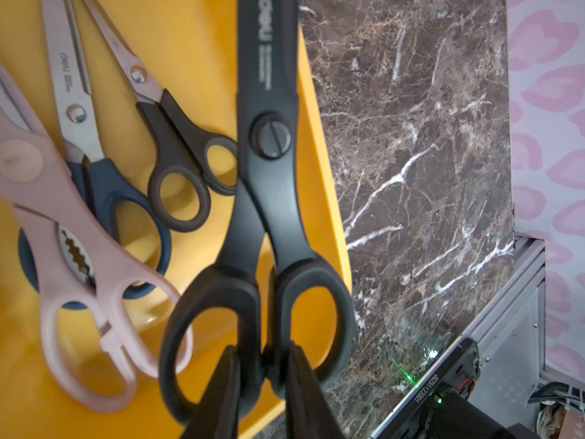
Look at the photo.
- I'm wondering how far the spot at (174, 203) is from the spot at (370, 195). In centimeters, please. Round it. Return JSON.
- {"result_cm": 17}
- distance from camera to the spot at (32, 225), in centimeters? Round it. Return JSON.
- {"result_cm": 9}
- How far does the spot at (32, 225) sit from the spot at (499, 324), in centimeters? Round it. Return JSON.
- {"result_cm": 55}
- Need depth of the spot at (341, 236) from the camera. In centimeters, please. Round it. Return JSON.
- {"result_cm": 13}
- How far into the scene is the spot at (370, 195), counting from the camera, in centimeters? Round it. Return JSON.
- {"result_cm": 23}
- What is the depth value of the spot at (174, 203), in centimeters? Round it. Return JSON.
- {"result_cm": 14}
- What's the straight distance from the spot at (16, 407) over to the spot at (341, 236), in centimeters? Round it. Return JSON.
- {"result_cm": 16}
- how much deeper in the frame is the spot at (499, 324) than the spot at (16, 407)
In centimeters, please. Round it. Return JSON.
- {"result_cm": 33}
